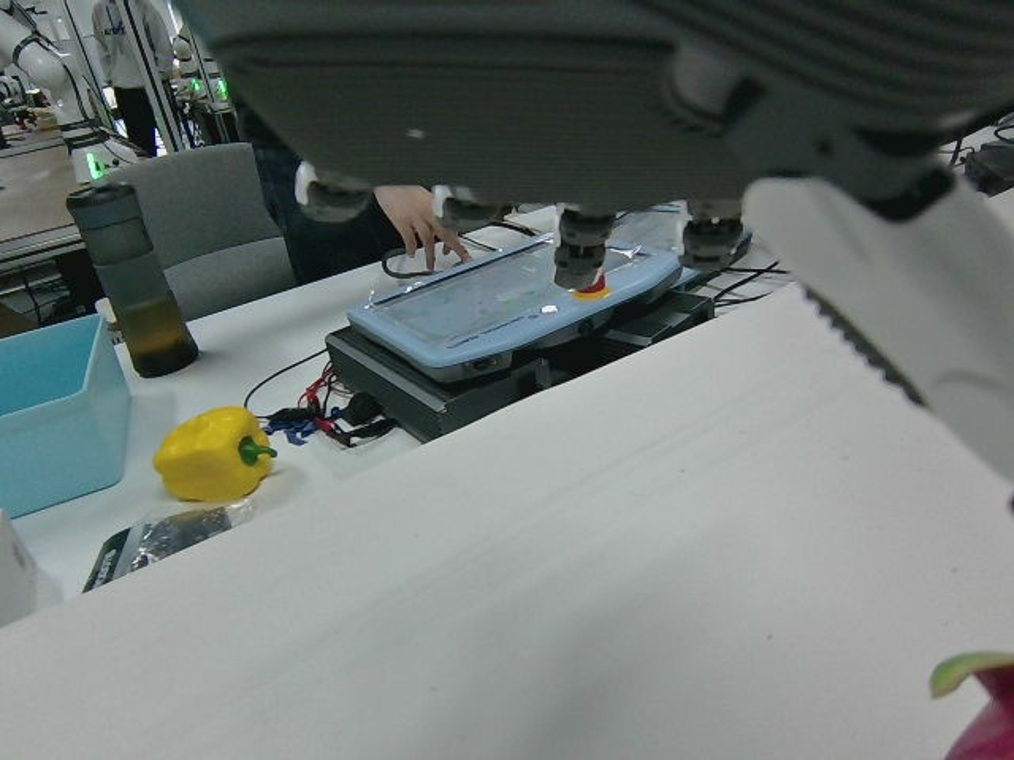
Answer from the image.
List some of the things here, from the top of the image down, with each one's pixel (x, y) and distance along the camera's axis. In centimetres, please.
light blue bin: [45, 387], 84.9 cm
yellow bell pepper: [217, 455], 61.0 cm
clear plastic packet: [167, 529], 58.8 cm

